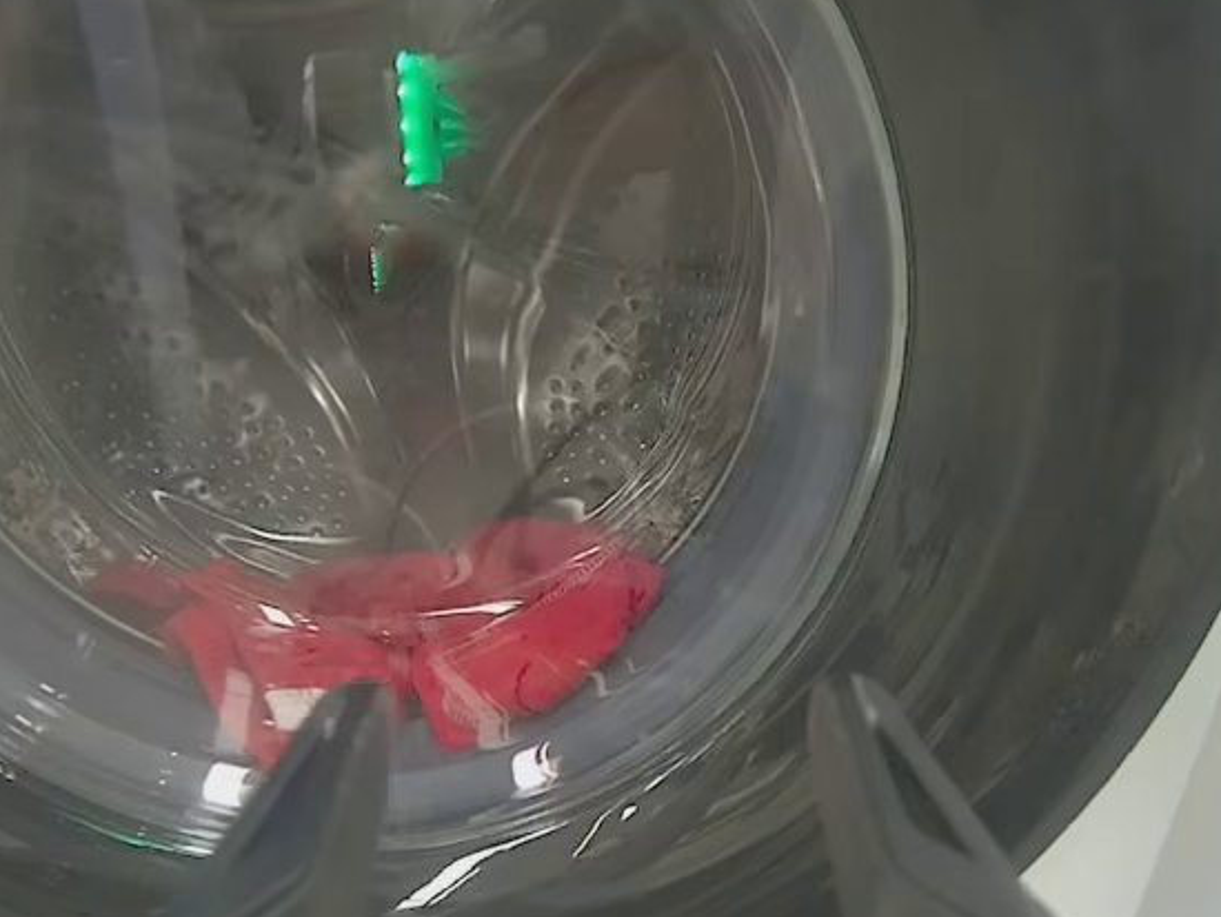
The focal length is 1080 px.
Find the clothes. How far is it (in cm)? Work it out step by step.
Position in the image: (422, 613)
Edge pixels: (195, 668), (644, 616)
Span in the image = √((644 - 195)² + (668 - 616)²) = 452 px
Real span ≈ 16.2 cm
Depth = focal length · real span / span in the image = 1080 · 16.2 / 452 = 38.7 cm
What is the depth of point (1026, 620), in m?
0.306
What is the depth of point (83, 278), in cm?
32.8
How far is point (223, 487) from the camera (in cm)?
37.7
